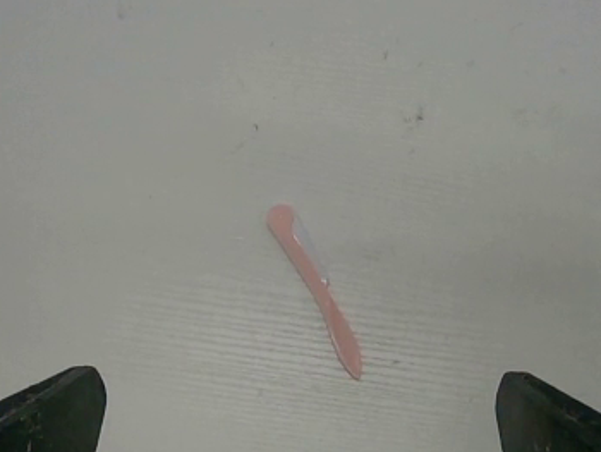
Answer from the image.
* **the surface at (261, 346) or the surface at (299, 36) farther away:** surface at (299, 36)
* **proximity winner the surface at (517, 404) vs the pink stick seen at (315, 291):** surface at (517, 404)
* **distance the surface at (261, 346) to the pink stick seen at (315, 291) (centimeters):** 4
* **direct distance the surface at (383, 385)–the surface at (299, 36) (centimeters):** 21
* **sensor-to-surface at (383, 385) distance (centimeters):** 35
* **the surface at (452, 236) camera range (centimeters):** 37
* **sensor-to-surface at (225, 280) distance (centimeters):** 37
